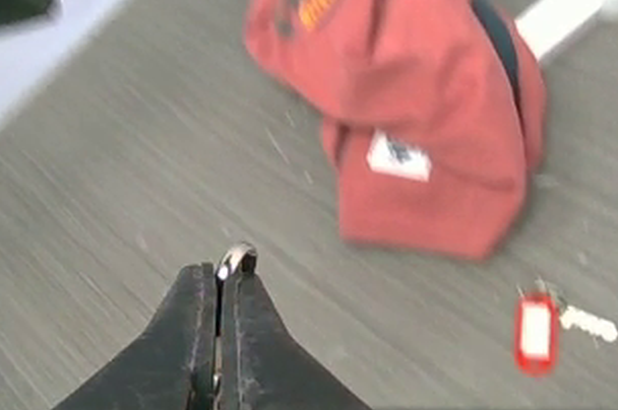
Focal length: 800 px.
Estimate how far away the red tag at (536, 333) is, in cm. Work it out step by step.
Actual size: about 4.8 cm
Opposite edges: (536, 295), (536, 374)
Size in the image = 374 - 295 = 79 px
Distance = focal length * actual size / size in the image = 800 * 4.8 / 79 = 48.6 cm
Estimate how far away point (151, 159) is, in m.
0.66
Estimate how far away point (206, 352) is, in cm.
10.1
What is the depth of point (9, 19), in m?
0.20
